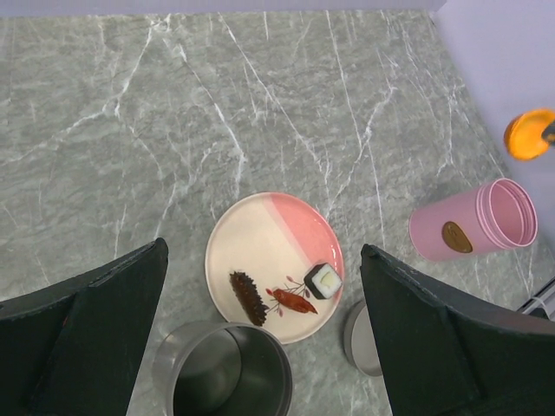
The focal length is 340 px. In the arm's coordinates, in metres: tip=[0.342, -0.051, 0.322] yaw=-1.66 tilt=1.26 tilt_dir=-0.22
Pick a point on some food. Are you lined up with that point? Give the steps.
Food: at (323, 281)
Where the gripper would land, going straight down: (175, 303)
Gap right in the picture ~ 0.192 m
Gap up in the picture ~ 0.037 m
Picture right, in the arm's axes = (cos(yaw), sin(yaw)) = (cos(-1.66), sin(-1.66)) = (-0.089, -0.996)
Picture up, in the arm's axes = (-sin(yaw), cos(yaw)) = (0.996, -0.089)
Move = gap right * picture right + gap up * picture up = 0.192 * (-0.089, -0.996) + 0.037 * (0.996, -0.089) = (0.020, -0.195) m
New position = tip + move = (0.342, -0.051) + (0.020, -0.195) = (0.362, -0.246) m
Distance to move = sqrt(0.020**2 + (-0.195)**2) = 0.196 m
Lined up (within 0.02 m)? 0.196 >= 0.02, so no
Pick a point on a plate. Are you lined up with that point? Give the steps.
Plate: at (272, 237)
Where the gripper would land, going straight down: (175, 303)
Gap right in the picture ~ 0.123 m
Gap up in the picture ~ 0.096 m
Picture right, in the arm's axes = (cos(yaw), sin(yaw)) = (cos(-1.66), sin(-1.66)) = (-0.089, -0.996)
Picture up, in the arm's axes = (-sin(yaw), cos(yaw)) = (0.996, -0.089)
Move = gap right * picture right + gap up * picture up = 0.123 * (-0.089, -0.996) + 0.096 * (0.996, -0.089) = (0.085, -0.131) m
New position = tip + move = (0.342, -0.051) + (0.085, -0.131) = (0.427, -0.182) m
Distance to move = sqrt(0.085**2 + (-0.131)**2) = 0.156 m
Lined up (within 0.02 m)? 0.156 >= 0.02, so no
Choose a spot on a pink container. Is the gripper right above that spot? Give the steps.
Pink container: at (488, 218)
Where the gripper would land, going straight down: (175, 303)
Gap right in the picture ~ 0.397 m
Gap up in the picture ~ 0.123 m
Picture right, in the arm's axes = (cos(yaw), sin(yaw)) = (cos(-1.66), sin(-1.66)) = (-0.089, -0.996)
Picture up, in the arm's axes = (-sin(yaw), cos(yaw)) = (0.996, -0.089)
Move = gap right * picture right + gap up * picture up = 0.397 * (-0.089, -0.996) + 0.123 * (0.996, -0.089) = (0.087, -0.406) m
New position = tip + move = (0.342, -0.051) + (0.087, -0.406) = (0.429, -0.457) m
Distance to move = sqrt(0.087**2 + (-0.406)**2) = 0.415 m
Lined up (within 0.02 m)? 0.415 >= 0.02, so no
